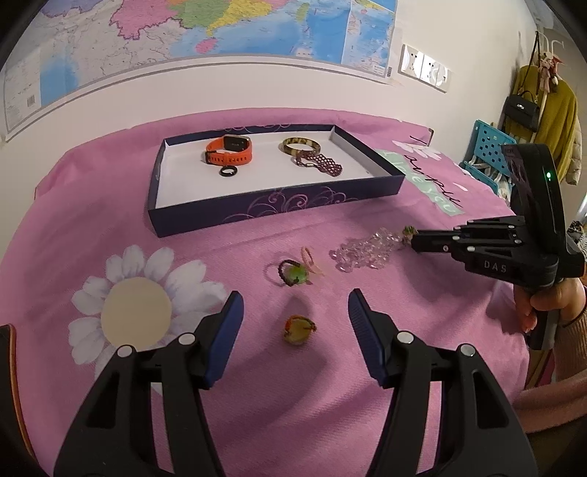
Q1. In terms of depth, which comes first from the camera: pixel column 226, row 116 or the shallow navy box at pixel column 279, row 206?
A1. the shallow navy box at pixel column 279, row 206

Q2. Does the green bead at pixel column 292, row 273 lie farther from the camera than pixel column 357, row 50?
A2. no

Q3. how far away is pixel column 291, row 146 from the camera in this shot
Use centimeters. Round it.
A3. 35 cm

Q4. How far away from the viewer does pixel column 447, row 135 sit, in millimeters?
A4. 661 mm

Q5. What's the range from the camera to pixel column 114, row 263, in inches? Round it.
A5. 6 in

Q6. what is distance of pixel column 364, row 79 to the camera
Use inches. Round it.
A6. 17 in

